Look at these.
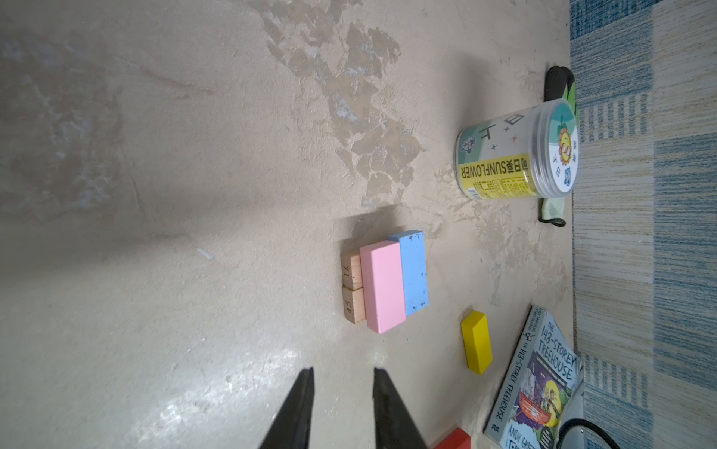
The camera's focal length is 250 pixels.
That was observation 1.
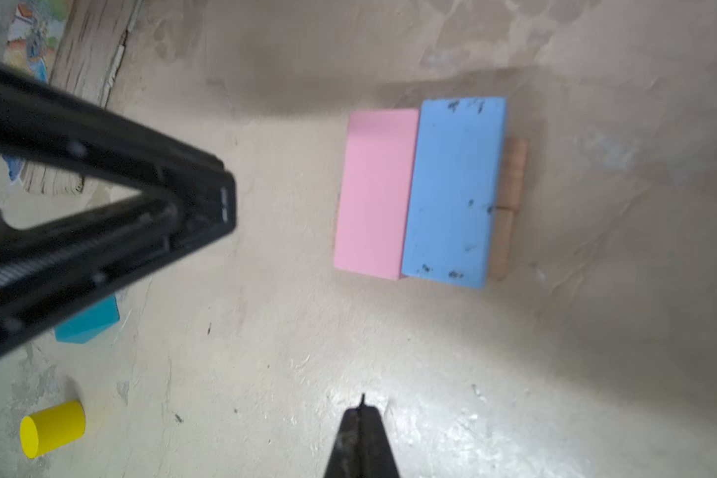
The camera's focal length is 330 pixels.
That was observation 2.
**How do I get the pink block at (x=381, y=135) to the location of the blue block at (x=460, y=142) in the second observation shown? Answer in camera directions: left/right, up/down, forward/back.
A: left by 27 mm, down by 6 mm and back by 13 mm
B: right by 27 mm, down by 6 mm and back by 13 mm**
B

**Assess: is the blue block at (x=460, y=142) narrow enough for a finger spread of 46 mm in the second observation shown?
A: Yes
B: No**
A

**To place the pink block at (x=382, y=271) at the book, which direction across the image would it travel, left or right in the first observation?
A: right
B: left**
A

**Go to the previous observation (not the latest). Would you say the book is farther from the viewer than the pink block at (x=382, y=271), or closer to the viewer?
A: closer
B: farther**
B

